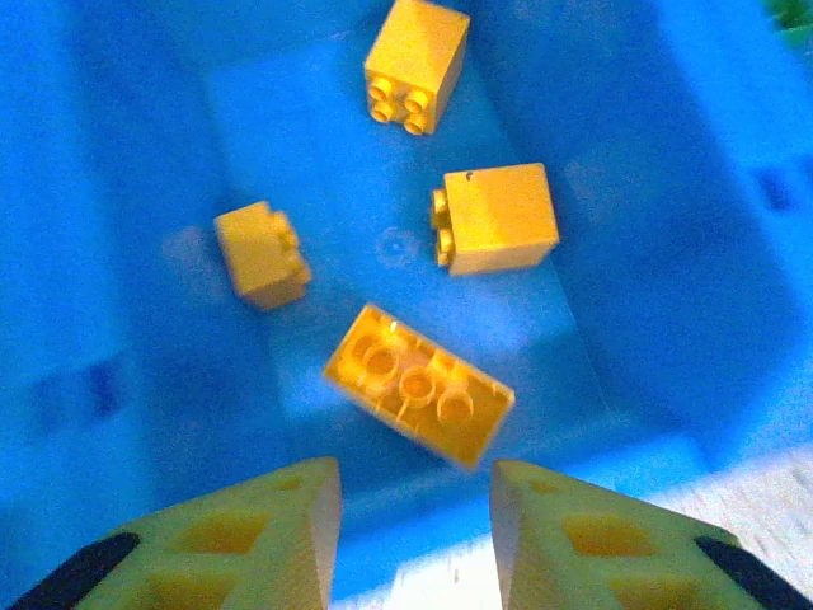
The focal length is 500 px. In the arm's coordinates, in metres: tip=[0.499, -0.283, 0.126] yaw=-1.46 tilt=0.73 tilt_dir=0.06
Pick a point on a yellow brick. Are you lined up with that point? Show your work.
Yellow brick: pixel (422, 390)
Where the gripper would land if lowered vertically: (404, 459)
Offset right in the image ~ 0.006 m
Offset up in the image ~ 0.025 m
Image right, in the arm's axes = (cos(yaw), sin(yaw)) = (cos(-1.46), sin(-1.46)) = (0.111, -0.994)
Image up, in the arm's axes = (-sin(yaw), cos(yaw)) = (0.994, 0.111)
Move = offset right * image right + offset up * image up = 0.006 * (0.111, -0.994) + 0.025 * (0.994, 0.111) = (0.026, -0.003) m
New position = tip + move = (0.499, -0.283) + (0.026, -0.003) = (0.525, -0.286) m
Length of the move = sqrt(0.026**2 + (-0.003)**2) = 0.026 m
Lined up (within 0.02 m)? 0.026 >= 0.02, so no
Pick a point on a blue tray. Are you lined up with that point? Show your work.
Blue tray: pixel (653, 348)
Where the gripper would land if lowered vertically: (404, 459)
Offset right in the image ~ 0.076 m
Offset up in the image ~ 0.035 m
Image right, in the arm's axes = (cos(yaw), sin(yaw)) = (cos(-1.46), sin(-1.46)) = (0.111, -0.994)
Image up, in the arm's axes = (-sin(yaw), cos(yaw)) = (0.994, 0.111)
Move = offset right * image right + offset up * image up = 0.076 * (0.111, -0.994) + 0.035 * (0.994, 0.111) = (0.043, -0.072) m
New position = tip + move = (0.499, -0.283) + (0.043, -0.072) = (0.542, -0.355) m
Length of the move = sqrt(0.043**2 + (-0.072)**2) = 0.084 m
Lined up (within 0.02 m)? 0.084 >= 0.02, so no
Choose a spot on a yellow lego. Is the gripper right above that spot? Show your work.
Yellow lego: pixel (492, 215)
Where the gripper would land if lowered vertically: (404, 459)
Offset right in the image ~ 0.031 m
Offset up in the image ~ 0.087 m
Image right, in the arm's axes = (cos(yaw), sin(yaw)) = (cos(-1.46), sin(-1.46)) = (0.111, -0.994)
Image up, in the arm's axes = (-sin(yaw), cos(yaw)) = (0.994, 0.111)
Move = offset right * image right + offset up * image up = 0.031 * (0.111, -0.994) + 0.087 * (0.994, 0.111) = (0.090, -0.021) m
New position = tip + move = (0.499, -0.283) + (0.090, -0.021) = (0.589, -0.304) m
Length of the move = sqrt(0.090**2 + (-0.021)**2) = 0.092 m
Lined up (within 0.02 m)? 0.092 >= 0.02, so no
